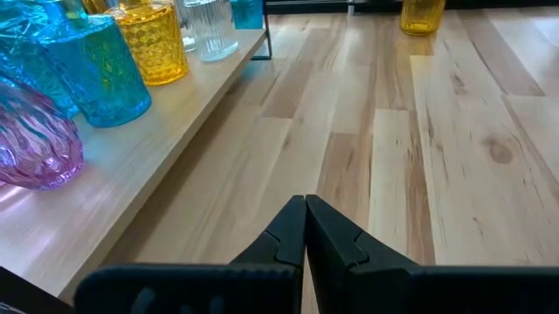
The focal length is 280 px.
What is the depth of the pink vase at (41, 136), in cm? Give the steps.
Physical span ≈ 6.8 cm
Edge pixels: (41, 94), (41, 188)
Span in pixels = 188 − 94 = 94 px
Distance from the camera = focal length × physical span ÷ span in pixels = 280 × 6.8 ÷ 94 = 20.3 cm
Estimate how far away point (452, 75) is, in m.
0.35
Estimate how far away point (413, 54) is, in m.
0.41
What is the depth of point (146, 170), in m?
0.22
